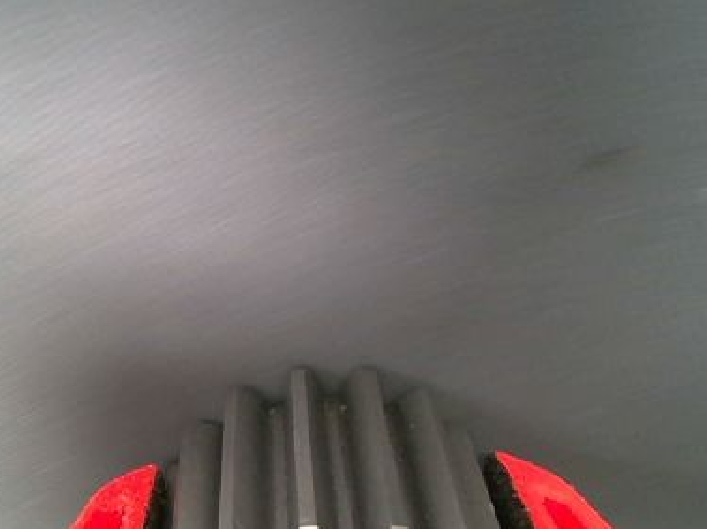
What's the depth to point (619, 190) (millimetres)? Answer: It's roughly 81 millimetres from the lens.
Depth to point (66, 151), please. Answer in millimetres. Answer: It's 71 millimetres away.
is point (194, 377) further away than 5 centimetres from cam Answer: yes
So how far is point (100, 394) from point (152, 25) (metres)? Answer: My estimate is 0.046 metres.
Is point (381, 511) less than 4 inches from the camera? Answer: yes
